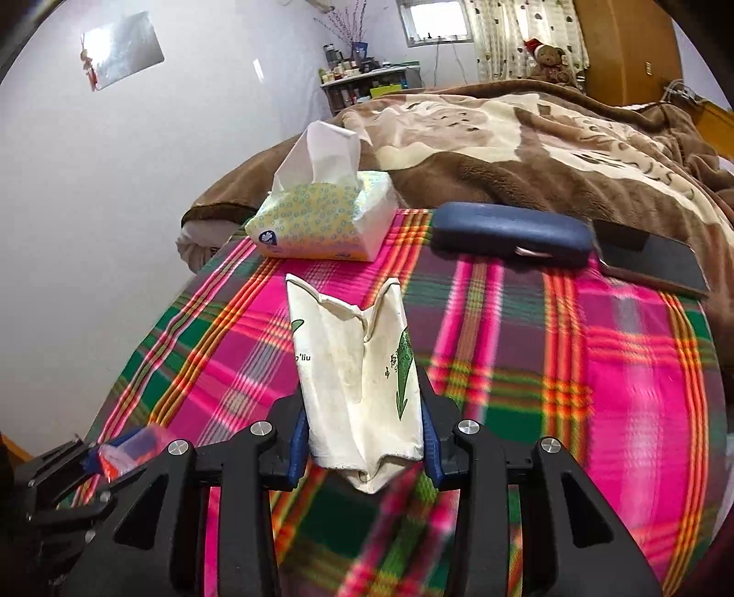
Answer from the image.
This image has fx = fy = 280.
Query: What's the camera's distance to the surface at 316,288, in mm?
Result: 249 millimetres.
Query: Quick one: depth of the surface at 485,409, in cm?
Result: Roughly 14.2 centimetres.
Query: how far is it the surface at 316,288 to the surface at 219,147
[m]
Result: Roughly 1.409 metres in a straight line.
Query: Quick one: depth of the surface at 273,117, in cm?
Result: Close to 144.3 centimetres.
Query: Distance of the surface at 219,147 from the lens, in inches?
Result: 46.3 inches.
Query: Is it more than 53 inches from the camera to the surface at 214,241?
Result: no
